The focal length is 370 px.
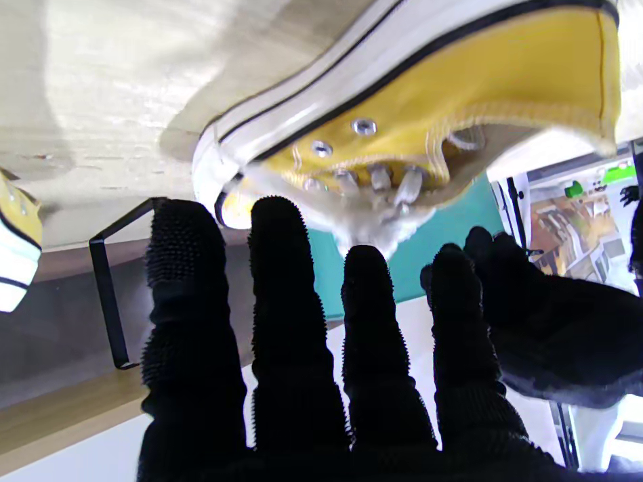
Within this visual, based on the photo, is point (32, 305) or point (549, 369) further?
point (32, 305)

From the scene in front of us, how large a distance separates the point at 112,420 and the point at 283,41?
0.955ft

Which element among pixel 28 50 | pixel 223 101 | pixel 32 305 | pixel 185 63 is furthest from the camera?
pixel 32 305

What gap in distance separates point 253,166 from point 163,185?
0.121m

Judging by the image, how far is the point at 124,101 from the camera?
159 mm

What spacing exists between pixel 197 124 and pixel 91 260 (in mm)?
396

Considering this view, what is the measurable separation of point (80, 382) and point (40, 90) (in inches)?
17.70

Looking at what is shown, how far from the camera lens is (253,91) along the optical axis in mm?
171

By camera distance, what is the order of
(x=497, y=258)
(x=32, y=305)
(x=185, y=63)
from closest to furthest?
(x=185, y=63) < (x=497, y=258) < (x=32, y=305)

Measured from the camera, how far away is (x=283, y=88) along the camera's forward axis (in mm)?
167

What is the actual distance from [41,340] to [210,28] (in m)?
0.492

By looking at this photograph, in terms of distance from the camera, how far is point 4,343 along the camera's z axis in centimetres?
45.4

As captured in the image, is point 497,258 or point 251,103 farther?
point 497,258

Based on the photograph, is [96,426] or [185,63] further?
[96,426]

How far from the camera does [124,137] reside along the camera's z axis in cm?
19.3

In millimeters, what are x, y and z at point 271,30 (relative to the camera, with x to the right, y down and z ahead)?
(-17, -73, 130)

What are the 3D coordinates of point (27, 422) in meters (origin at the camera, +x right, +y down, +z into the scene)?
(-0.241, 0.150, 0.335)

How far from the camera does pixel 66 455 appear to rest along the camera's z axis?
46.4cm

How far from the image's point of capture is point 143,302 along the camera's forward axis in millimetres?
543

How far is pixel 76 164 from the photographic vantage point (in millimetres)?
214

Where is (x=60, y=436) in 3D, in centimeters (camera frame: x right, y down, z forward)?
(-17.5, 13.2, 27.2)

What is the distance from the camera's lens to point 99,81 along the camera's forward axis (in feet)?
0.463

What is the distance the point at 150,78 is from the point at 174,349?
104 millimetres
